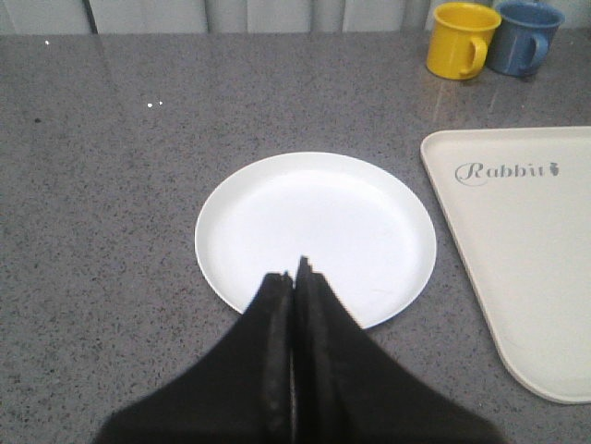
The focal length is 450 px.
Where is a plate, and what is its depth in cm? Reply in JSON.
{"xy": [331, 208], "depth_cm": 39.6}
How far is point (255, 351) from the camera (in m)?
0.079
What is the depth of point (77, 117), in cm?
49.5
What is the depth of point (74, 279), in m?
0.341
